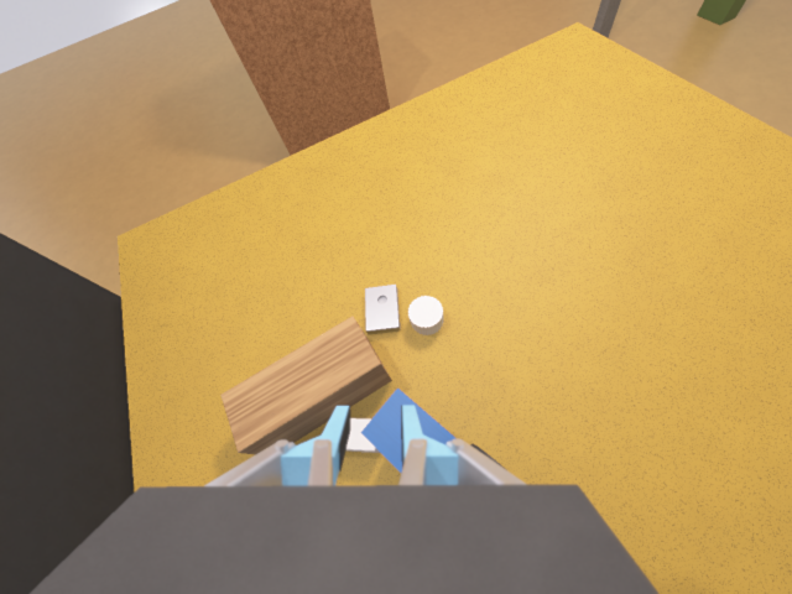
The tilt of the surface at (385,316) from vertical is 90°.
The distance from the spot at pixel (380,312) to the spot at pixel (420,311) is 5.9 centimeters.
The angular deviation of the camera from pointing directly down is 29°.
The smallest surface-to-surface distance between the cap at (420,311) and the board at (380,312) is 1.5 centimeters.
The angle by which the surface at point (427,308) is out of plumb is 90°.
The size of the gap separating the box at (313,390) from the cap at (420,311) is 6.1 centimeters.
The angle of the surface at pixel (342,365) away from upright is 90°.
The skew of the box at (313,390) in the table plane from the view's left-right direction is 30°.
